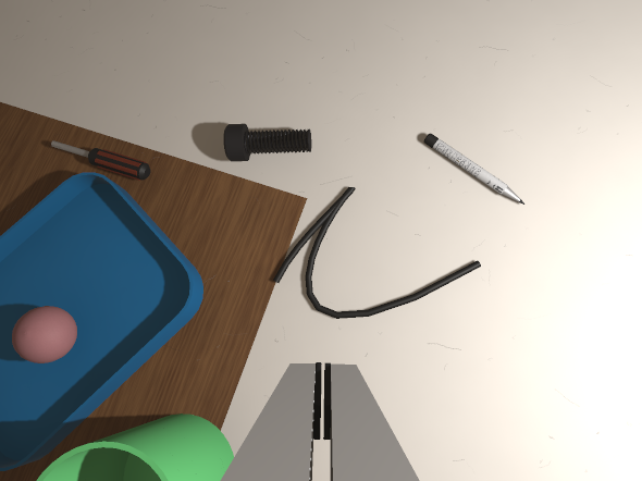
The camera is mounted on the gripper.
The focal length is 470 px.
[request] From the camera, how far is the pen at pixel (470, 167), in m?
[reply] 0.377 meters
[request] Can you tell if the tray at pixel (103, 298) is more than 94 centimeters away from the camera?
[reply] no
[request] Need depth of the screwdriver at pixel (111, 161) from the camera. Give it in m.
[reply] 0.397 meters
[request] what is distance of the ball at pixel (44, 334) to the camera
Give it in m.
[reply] 0.340 meters
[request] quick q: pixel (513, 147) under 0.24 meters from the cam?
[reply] no
